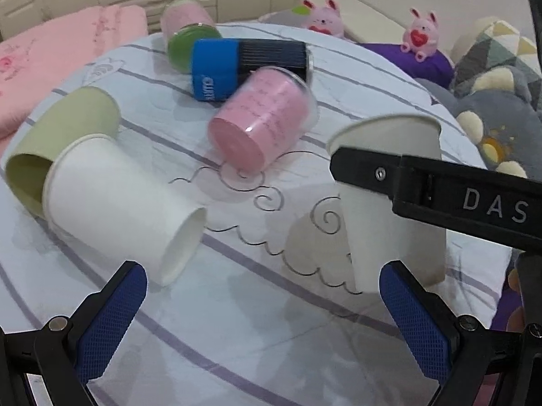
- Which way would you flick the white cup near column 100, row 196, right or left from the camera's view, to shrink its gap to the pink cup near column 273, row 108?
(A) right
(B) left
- (A)
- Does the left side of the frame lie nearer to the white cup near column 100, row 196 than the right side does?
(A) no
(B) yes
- (B)
